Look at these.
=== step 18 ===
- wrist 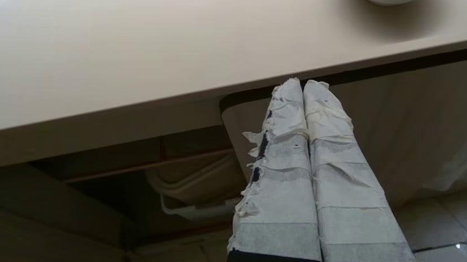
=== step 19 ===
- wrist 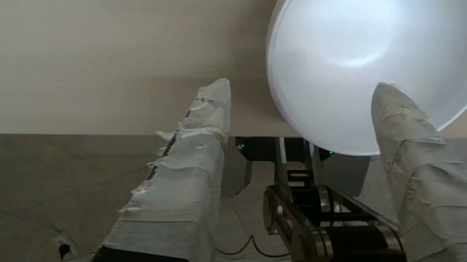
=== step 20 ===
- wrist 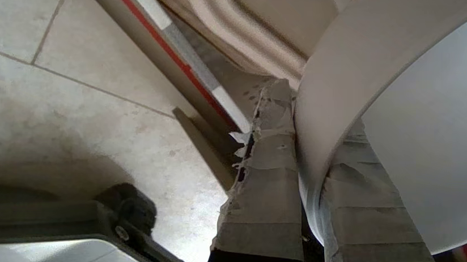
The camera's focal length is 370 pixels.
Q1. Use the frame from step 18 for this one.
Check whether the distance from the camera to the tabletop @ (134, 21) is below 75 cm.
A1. yep

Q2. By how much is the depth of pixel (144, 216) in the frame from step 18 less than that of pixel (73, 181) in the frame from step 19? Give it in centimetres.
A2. 30.1 cm

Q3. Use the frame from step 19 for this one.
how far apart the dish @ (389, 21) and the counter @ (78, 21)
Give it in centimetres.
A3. 17.4 cm

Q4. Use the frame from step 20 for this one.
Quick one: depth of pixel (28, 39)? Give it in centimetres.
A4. 53.6 cm

